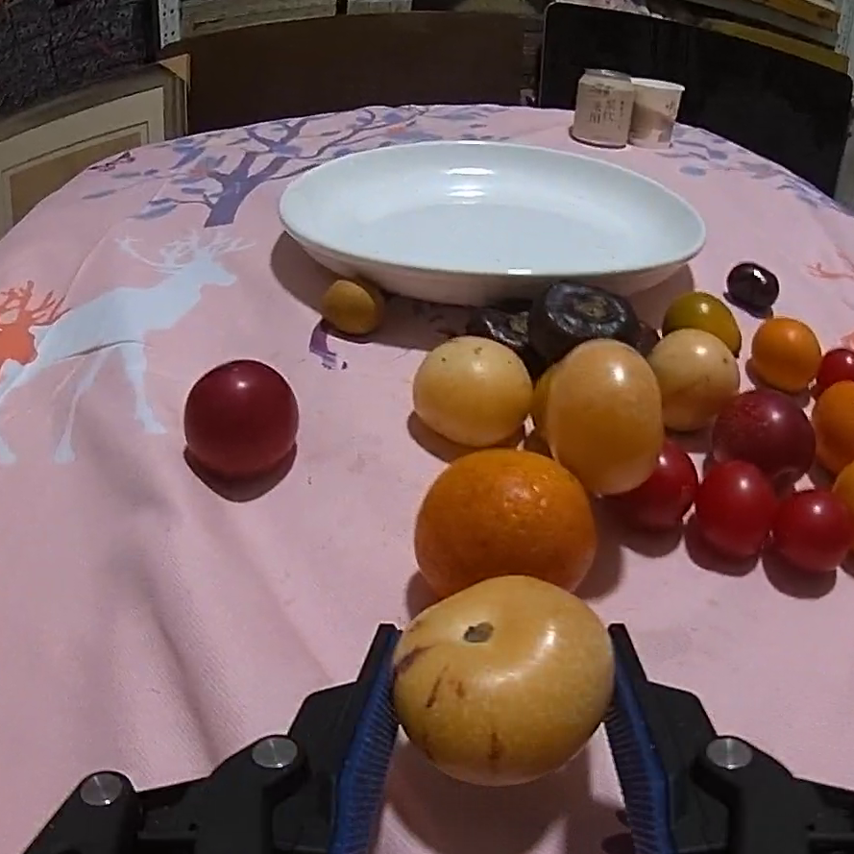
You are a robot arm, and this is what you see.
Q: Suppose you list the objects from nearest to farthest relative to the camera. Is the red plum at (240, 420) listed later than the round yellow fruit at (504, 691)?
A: yes
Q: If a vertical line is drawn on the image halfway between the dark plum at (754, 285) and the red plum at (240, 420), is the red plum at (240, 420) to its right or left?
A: left
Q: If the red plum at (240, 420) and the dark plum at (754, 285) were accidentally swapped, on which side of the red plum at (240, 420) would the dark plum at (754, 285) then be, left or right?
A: left
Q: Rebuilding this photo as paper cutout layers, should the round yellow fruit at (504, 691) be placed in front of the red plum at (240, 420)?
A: yes
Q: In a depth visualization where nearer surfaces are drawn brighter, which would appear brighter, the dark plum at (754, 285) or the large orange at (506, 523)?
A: the large orange
